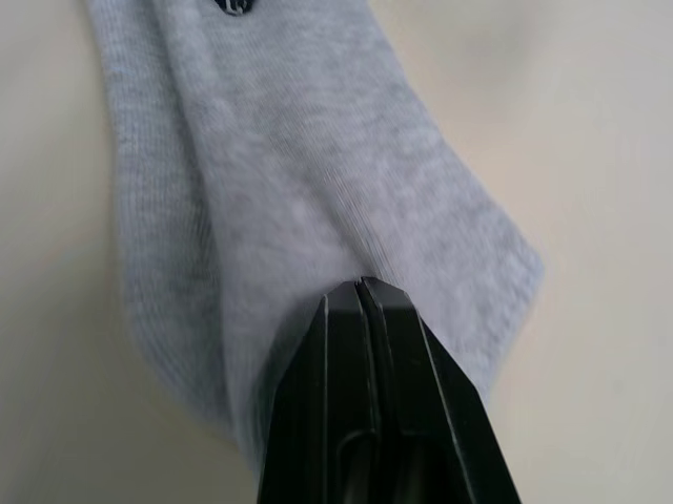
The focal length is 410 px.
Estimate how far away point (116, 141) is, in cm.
10.0
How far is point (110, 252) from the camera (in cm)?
8.8
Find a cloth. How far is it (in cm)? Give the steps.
Pixel: (286, 168)
Edge pixels: (119, 241), (489, 198)
Apparent span = sqrt((489 - 119)**2 + (241 - 198)**2) = 372 px
True span ~ 9.1 cm
Distance from the camera = focal length * true span / apparent span = 410 * 9.1 / 372 = 10.0 cm
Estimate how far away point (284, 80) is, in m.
0.106
